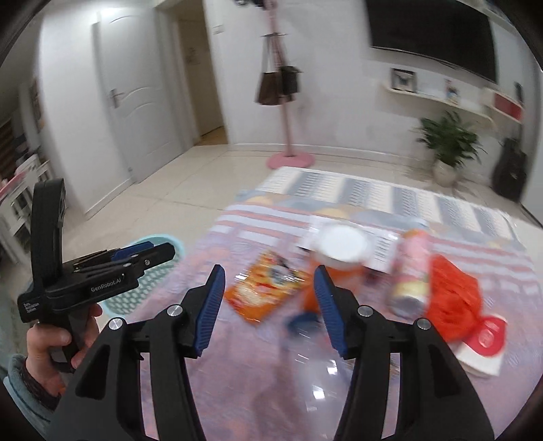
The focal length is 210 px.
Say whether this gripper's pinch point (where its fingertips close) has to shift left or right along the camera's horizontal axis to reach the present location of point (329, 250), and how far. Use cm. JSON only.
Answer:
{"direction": "right", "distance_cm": 5.0}

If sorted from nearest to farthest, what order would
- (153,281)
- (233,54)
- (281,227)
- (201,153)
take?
(281,227), (153,281), (233,54), (201,153)

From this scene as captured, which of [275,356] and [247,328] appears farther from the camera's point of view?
[247,328]

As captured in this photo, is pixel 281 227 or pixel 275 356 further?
pixel 281 227

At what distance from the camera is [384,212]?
0.384m

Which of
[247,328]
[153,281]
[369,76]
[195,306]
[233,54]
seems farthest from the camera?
[233,54]

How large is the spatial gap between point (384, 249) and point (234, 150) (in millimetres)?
2028

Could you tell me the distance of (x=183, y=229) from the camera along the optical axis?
3.590ft

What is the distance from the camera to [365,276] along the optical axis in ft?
0.912

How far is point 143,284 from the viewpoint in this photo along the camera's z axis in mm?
546

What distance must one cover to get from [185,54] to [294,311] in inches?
132.00

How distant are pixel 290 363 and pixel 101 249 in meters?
1.437

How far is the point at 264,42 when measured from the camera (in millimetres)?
1222

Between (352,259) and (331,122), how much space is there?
1.606 metres

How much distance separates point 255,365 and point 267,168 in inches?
58.44

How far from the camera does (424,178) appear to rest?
1.234m

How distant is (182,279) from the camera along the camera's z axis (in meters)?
0.310

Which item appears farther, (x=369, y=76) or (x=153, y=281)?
(x=369, y=76)

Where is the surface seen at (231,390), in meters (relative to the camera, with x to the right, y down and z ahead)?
(-0.045, 0.190, 0.173)

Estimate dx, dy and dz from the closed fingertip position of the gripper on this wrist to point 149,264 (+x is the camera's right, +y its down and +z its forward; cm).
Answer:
(-11.7, 0.5, 4.4)

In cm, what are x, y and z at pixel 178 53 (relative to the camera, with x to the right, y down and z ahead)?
(-116.6, -209.6, 178.3)

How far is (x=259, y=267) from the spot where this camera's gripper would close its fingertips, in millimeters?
191

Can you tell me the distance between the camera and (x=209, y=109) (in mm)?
2899

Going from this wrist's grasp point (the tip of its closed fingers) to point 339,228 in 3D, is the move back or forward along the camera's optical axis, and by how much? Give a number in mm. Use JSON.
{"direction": "forward", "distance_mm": 67}

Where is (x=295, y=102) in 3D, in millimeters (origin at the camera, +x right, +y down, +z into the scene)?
(198, -955, 1494)

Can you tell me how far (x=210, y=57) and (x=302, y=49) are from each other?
230.4cm

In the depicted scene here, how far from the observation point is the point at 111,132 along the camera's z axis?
143.4cm
